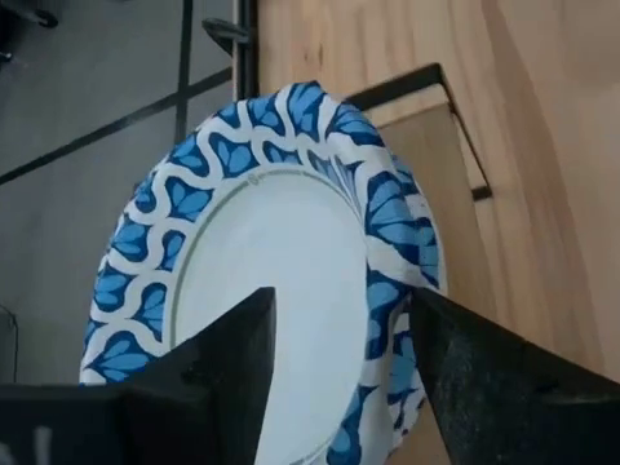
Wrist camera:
| estimated depth of the spot at 225,43 (inches) | 21.1 |
| sensor-to-top blue-rimmed plate at 271,246 distance (inches) | 8.4 |
| the spot at 100,181 depth value (inches) | 85.5 |
| the top blue-rimmed plate at 271,246 ↔ the spot at 87,120 distance (inches) | 102.7 |
| the spot at 87,120 distance from viewpoint (inches) | 94.6 |
| farthest of the spot at 150,327 and the spot at 438,271 | spot at 150,327 |
| nearer to lens (the spot at 390,419 / the spot at 91,269) | spot at 390,419 |
